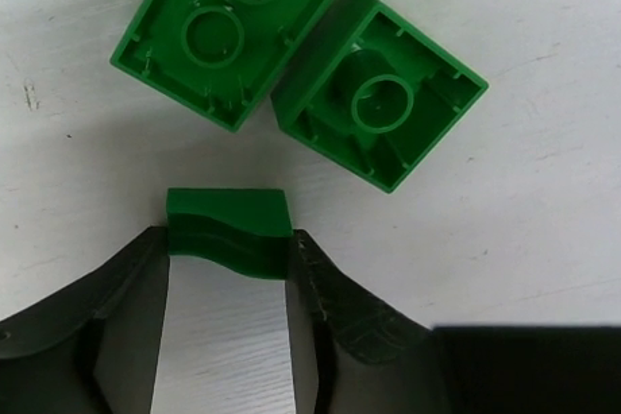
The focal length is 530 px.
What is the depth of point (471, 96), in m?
0.110
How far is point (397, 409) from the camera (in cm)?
4.7
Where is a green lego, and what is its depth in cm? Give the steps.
Location: (235, 228)
Opposite edges: (169, 231), (292, 235)
Span in pixels = √((292 - 169)² + (235 - 231)²) = 123 px
Real span ≈ 3.2 cm
Depth = focal length × real span / span in pixels = 530 × 3.2 / 123 = 13.8 cm
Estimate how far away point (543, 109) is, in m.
0.139
